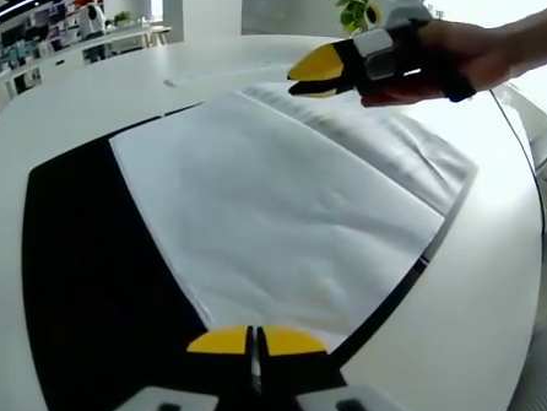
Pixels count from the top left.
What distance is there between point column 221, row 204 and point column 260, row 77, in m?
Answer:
~0.339m
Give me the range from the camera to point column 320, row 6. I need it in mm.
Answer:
About 2162mm.
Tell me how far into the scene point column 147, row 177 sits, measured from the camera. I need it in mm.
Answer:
200mm or so.
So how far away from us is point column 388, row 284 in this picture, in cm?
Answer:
Close to 14.2cm.
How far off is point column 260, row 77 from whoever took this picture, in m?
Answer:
0.430m, roughly.
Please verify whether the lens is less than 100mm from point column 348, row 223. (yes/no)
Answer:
No.
